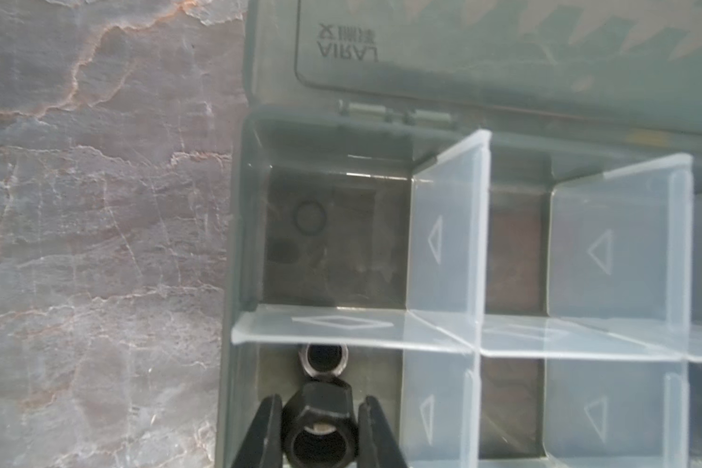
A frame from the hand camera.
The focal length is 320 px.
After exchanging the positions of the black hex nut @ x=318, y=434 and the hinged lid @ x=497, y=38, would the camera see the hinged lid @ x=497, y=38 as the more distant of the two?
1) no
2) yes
1) no
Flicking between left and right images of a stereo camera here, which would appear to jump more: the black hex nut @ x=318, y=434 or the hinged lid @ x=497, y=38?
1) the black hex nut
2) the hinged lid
1) the black hex nut
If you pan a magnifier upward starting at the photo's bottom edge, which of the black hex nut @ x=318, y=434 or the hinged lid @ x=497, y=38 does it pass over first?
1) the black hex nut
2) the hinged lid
1) the black hex nut
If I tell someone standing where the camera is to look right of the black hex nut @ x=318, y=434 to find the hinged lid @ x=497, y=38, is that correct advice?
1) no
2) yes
2) yes
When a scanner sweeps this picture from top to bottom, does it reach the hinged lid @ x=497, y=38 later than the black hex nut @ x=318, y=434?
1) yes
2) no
2) no
